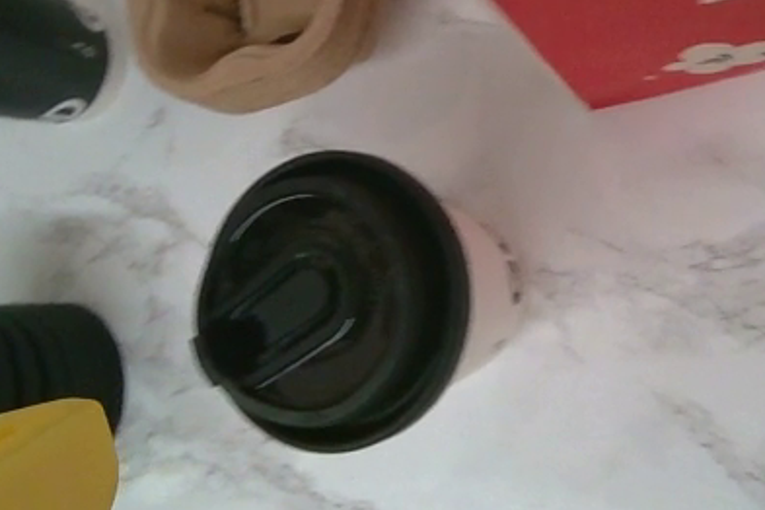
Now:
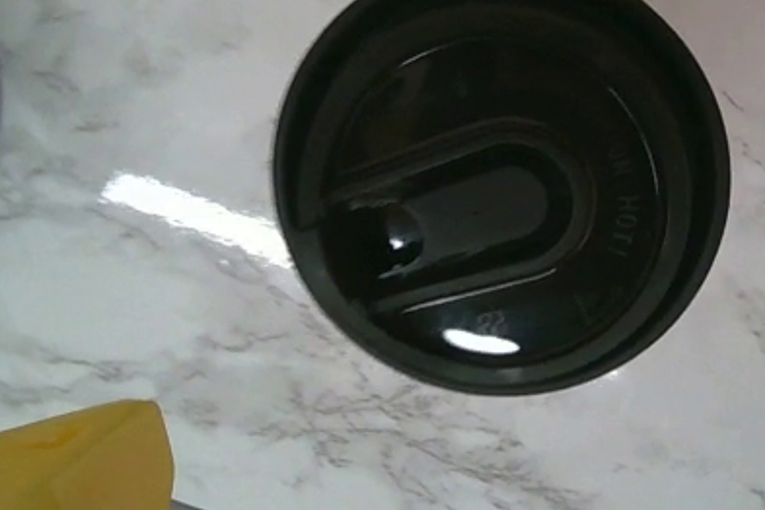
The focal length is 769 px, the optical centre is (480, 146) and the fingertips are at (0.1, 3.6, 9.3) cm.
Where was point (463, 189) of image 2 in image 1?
[282, 291]
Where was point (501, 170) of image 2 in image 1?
[298, 274]
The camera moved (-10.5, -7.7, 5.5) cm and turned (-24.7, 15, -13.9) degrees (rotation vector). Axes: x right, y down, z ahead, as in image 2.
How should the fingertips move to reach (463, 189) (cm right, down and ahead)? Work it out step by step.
In image 1: (282, 291)
Lens distortion: small
Corrected for the turn = (282, 291) rotated by (24.7, -15, 13.9) degrees = (45, -136)
Shift in x = 45 − 463 = -418 px
Pixels from centre = 45 − 480 = -435 px
Depth = (focal length × move right − pixels from centre × move ahead) / shift = (769 × (-10.5) − (-435) × 5.5) / (-418) = (-8074.5 − (-2392.5)) / (-418) = -5682 / (-418) = 13.6 cm
Right of the camera = (x − centre x) × depth / focal length = (463 − 480) × 13.6 / 769 = -0.3 cm
Down from the camera = (y − centre y) × depth / focal length = (189 − 146) × 13.6 / 769 = 0.8 cm
Offset = (right, down, depth) − fingertips = (-0.3, 0.8, 13.6) − (0.1, 3.6, 9.3) = (-0.4, -2.8, 4.3) cm
Is that point where the fingertips would close? no
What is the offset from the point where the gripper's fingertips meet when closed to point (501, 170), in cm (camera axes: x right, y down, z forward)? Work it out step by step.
In image 1: (298, 274)
Lens distortion: small
Corrected for the turn = (298, 274) rotated by (24.7, -15, 13.9) degrees = (66, -150)
Shift in x = 66 − 501 = -435 px
Pixels from centre = 66 − 480 = -414 px
Depth = (focal length × move right − pixels from centre × move ahead) / shift = (769 × (-10.5) − (-414) × 5.5) / (-435) = (-8074.5 − (-2277)) / (-435) = -5797.5 / (-435) = 13.3 cm
Right of the camera = (x − centre x) × depth / focal length = (501 − 480) × 13.3 / 769 = 0.4 cm
Down from the camera = (y − centre y) × depth / focal length = (170 − 146) × 13.3 / 769 = 0.4 cm
Offset = (right, down, depth) − fingertips = (0.4, 0.4, 13.3) − (0.1, 3.6, 9.3) = (0.3, -3.2, 4.0) cm
Is that point where the fingertips would close? no
